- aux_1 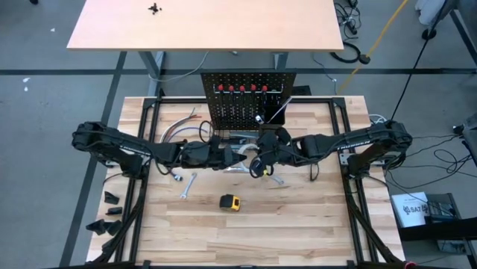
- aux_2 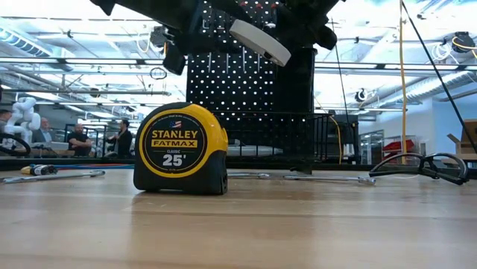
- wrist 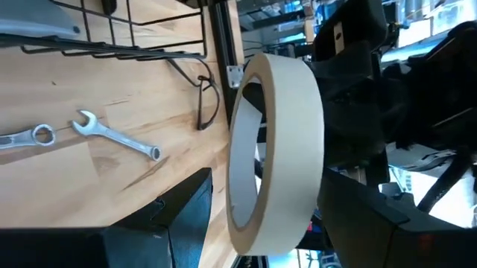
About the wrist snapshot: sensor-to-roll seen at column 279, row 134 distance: 3.2 inches
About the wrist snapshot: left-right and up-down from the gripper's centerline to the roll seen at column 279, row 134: right 0.1 inches, up 1.1 inches
